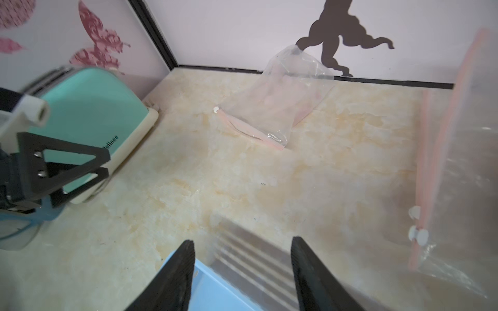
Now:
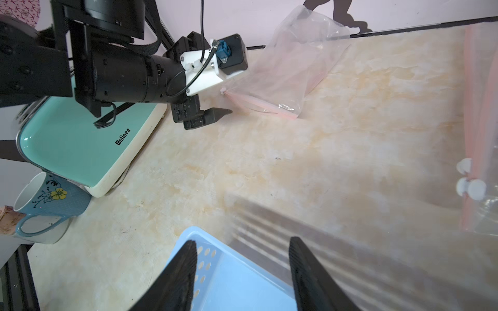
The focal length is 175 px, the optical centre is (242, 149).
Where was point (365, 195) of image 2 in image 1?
[336, 227]
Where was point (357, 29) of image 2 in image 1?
[340, 72]
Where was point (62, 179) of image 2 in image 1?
hidden
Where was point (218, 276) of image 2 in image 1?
[198, 296]
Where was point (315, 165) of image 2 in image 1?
[295, 195]
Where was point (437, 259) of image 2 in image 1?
[389, 290]
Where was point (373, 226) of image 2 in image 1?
[340, 257]
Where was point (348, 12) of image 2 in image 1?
[334, 56]
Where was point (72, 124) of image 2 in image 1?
[59, 128]
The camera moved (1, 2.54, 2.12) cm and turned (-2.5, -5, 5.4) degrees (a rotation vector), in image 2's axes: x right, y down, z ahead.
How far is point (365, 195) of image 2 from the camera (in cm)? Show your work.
Match in image 1: (336, 227)
Lens distortion: small, but non-square pixels can throw off triangulation
Depth ≈ 21.7 cm
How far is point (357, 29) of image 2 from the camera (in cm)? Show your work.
Match in image 1: (340, 72)
Lens distortion: small, but non-square pixels can throw off triangulation
Depth ≈ 38.5 cm
